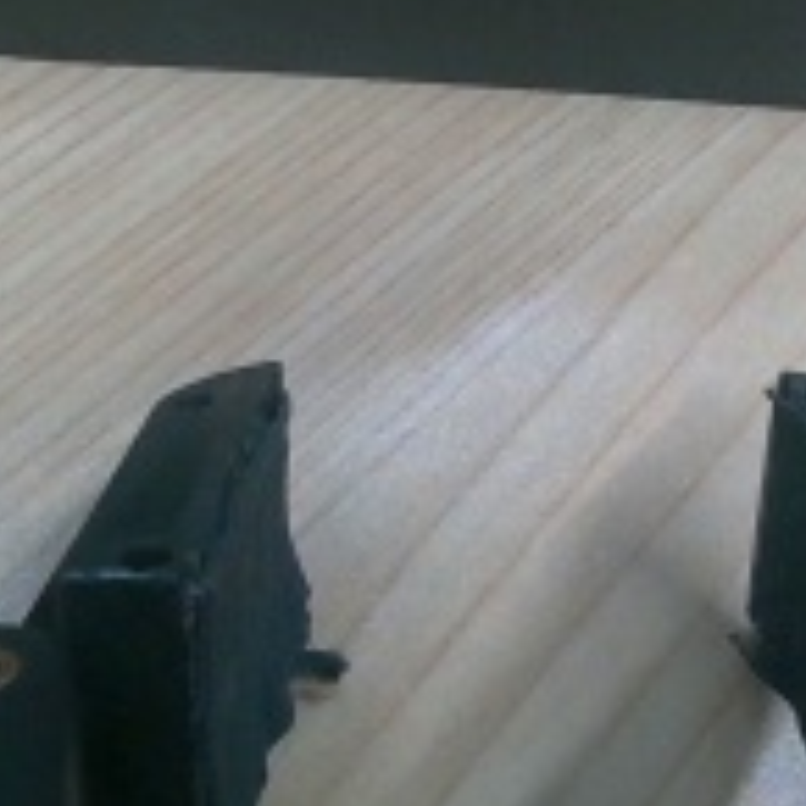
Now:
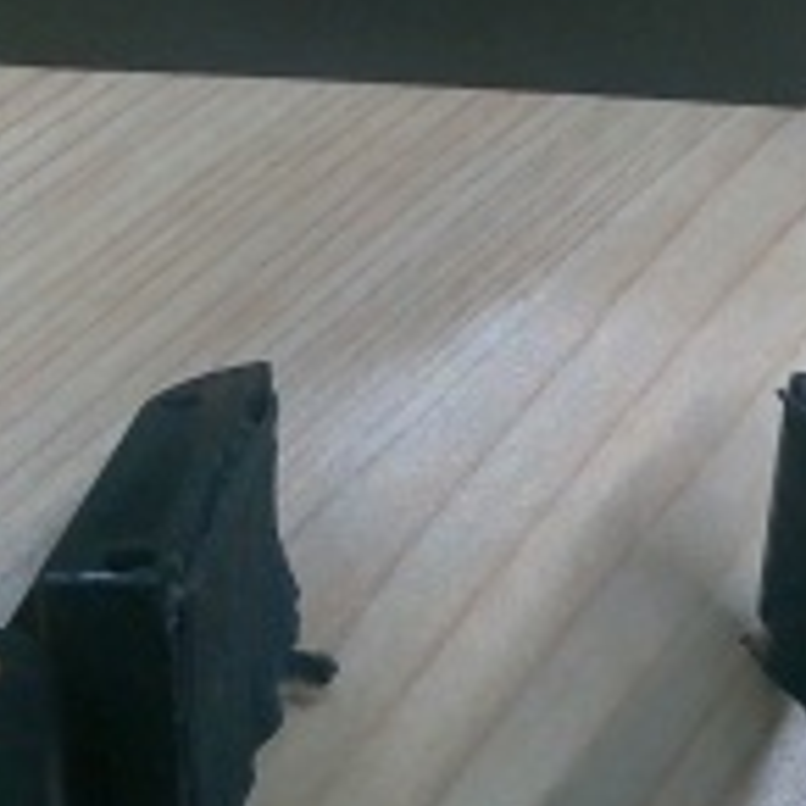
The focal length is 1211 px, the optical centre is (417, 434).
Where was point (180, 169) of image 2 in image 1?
[194, 164]
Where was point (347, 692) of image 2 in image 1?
[357, 689]
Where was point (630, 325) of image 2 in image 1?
[641, 325]
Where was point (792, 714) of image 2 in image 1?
[782, 711]
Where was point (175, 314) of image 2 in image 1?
[187, 308]
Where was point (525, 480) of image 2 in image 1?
[535, 479]
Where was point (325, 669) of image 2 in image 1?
[335, 667]
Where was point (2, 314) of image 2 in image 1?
[15, 306]
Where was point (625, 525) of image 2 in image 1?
[634, 524]
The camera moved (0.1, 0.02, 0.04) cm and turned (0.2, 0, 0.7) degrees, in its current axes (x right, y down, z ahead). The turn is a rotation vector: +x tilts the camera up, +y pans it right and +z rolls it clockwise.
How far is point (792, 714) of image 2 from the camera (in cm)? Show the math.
Same point in image 1: (782, 711)
Lens distortion: small
Without the rotation = (782, 711) rotated by (-0.2, 0, -0.7) degrees = (786, 711)
Parallax in x = 786 - 792 = -6 px, too small to triangulate
Depth ≈ 10.7 cm
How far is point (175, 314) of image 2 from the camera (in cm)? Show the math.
Same point in image 1: (187, 308)
Lens distortion: small
Without the rotation = (187, 308) rotated by (-0.2, 0, -0.7) degrees = (186, 315)
Parallax in x = 186 - 175 = 11 px
Pixels from centre = 186 - 417 = -231 px
Depth = (focal length · move right - pixels from centre · move ahead) / parallax = (1211 · 0.1 - (-231) · 0.04) / 11 = (121.1 - (-9.24)) / 11 = 130.34 / 11 = 11.8 cm
